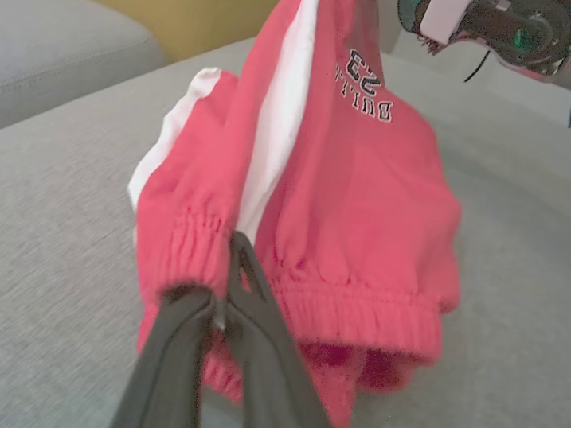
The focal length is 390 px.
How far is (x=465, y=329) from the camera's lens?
0.685 ft

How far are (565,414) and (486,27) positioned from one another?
20.6cm

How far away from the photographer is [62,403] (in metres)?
0.128

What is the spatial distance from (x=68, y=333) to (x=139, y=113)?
0.194 metres

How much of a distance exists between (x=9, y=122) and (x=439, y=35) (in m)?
0.416

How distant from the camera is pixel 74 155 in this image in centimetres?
23.5

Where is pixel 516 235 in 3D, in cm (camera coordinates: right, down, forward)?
(15.4, 1.5, 28.9)

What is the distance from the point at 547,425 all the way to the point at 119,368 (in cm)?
18.9

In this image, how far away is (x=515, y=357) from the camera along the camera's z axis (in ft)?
0.689

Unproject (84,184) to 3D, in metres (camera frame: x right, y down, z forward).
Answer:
(-0.118, -0.017, 0.215)

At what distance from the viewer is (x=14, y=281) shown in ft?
0.520

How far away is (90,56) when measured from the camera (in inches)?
18.64

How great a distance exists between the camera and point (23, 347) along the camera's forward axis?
0.454 ft

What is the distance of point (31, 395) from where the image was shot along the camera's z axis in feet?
0.416

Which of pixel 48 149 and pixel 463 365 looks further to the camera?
pixel 48 149

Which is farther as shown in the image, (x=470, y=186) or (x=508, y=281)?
(x=470, y=186)

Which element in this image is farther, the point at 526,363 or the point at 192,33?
the point at 192,33

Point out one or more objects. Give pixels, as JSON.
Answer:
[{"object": "waistband", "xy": [345, 302]}, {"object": "red shorts", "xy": [345, 190]}]
